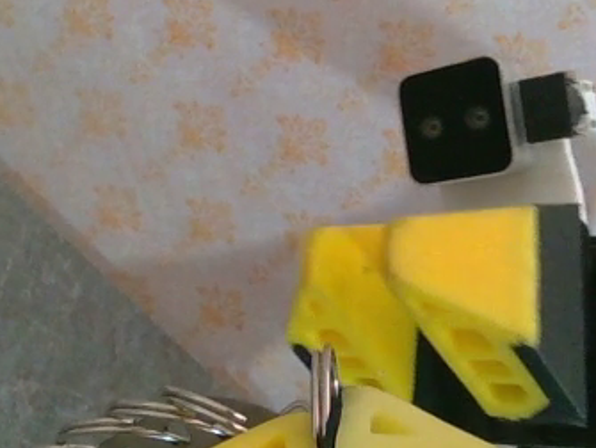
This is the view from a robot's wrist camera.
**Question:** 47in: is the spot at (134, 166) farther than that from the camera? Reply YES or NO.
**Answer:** NO

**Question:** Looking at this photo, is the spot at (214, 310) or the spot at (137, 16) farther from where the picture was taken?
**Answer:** The spot at (214, 310)

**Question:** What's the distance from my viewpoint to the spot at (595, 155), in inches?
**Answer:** 23.1in

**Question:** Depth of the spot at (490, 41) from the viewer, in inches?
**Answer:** 22.2in

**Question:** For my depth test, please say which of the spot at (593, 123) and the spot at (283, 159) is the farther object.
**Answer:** The spot at (283, 159)

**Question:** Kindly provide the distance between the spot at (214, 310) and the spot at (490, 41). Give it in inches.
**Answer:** 14.7in

